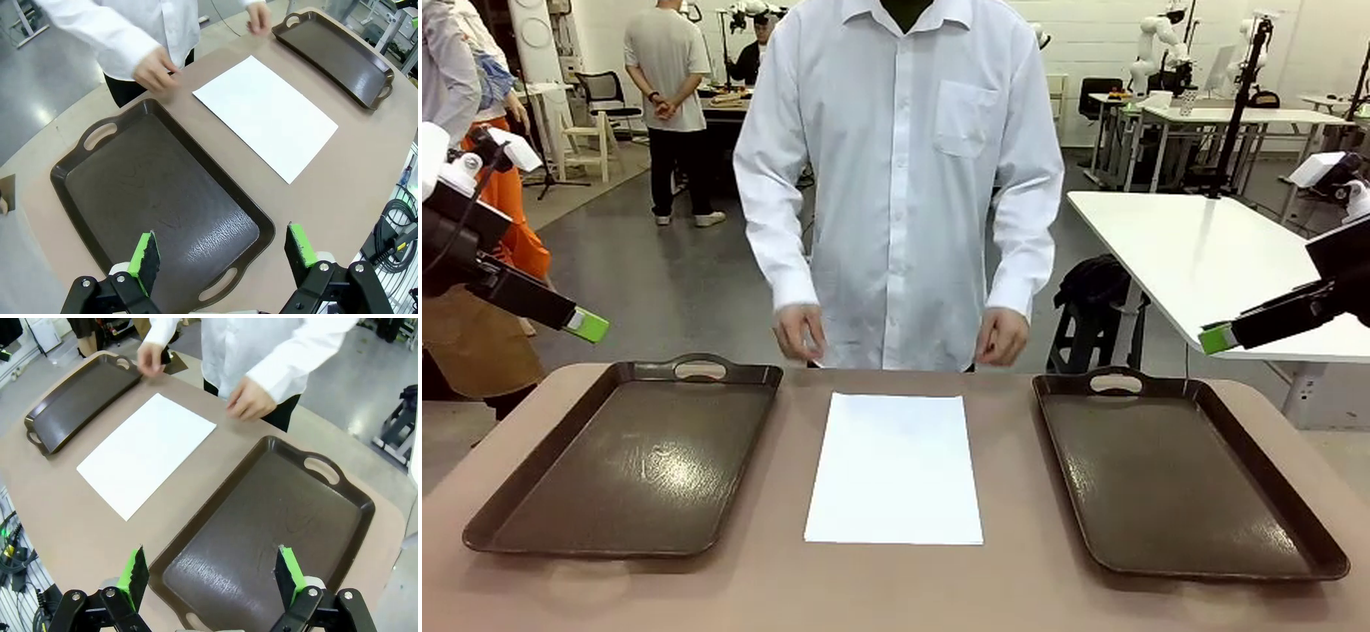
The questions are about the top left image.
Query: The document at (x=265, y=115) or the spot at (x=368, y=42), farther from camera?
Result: spot at (x=368, y=42)
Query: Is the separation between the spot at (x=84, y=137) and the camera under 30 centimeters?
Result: no
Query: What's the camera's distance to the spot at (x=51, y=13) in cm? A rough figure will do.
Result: 33
